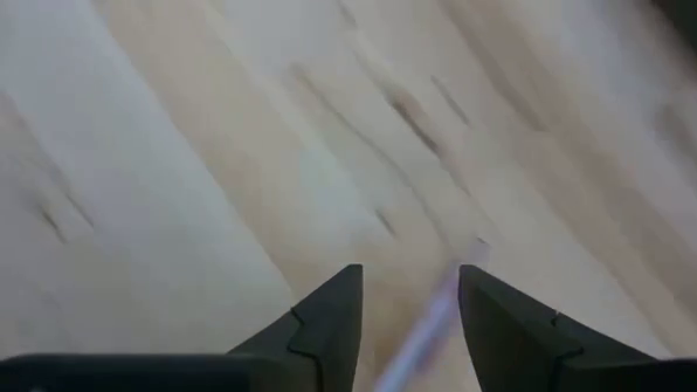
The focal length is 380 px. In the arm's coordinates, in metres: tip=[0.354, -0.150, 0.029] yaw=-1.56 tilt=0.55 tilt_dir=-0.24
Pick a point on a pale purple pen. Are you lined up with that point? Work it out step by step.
Pale purple pen: pixel (433, 327)
Spot straight below the gripper: (387, 277)
Gap right in the picture ≈ 0.019 m
Gap up in the picture ≈ -0.019 m
Picture right, in the arm's axes = (cos(yaw), sin(yaw)) = (cos(-1.56), sin(-1.56)) = (0.011, -1.000)
Picture up, in the arm's axes = (-sin(yaw), cos(yaw)) = (1.000, 0.011)
Move = gap right * picture right + gap up * picture up = 0.019 * (0.011, -1.000) + (-0.019) * (1.000, 0.011) = (-0.019, -0.019) m
New position = tip + move = (0.354, -0.150) + (-0.019, -0.019) = (0.335, -0.169) m
Length of the move = sqrt((-0.019)^2 + (-0.019)^2) = 0.027 m
Lined up (within 0.02 m)? 0.027 >= 0.02, so no
